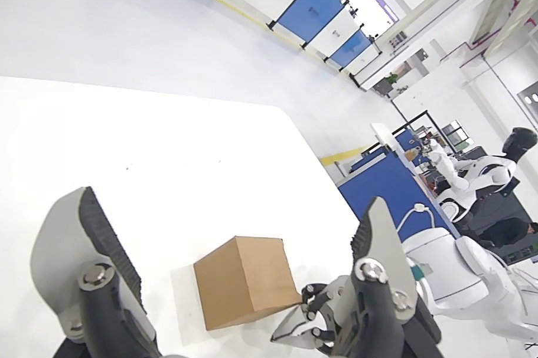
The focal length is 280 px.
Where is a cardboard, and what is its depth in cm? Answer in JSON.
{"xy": [246, 282], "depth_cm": 28.5}
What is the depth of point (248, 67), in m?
2.830
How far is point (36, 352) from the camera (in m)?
0.206
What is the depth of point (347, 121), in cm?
460.4
